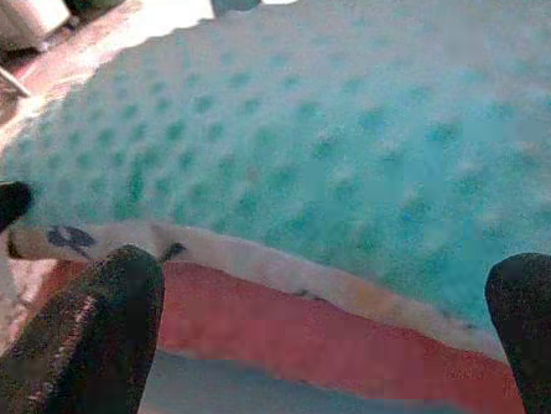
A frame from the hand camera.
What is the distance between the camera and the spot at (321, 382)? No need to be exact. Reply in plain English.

25 cm or so.

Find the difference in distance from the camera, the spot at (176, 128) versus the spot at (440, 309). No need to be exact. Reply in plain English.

8 cm, approximately.

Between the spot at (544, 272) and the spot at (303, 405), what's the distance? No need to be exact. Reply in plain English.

Best guess: 24 cm.

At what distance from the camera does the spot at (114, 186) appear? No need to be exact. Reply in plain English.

Approximately 25 cm.

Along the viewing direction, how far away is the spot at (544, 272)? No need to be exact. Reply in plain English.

About 9 cm from the camera.

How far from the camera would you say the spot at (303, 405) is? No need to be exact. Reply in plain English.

Somewhere near 30 cm.

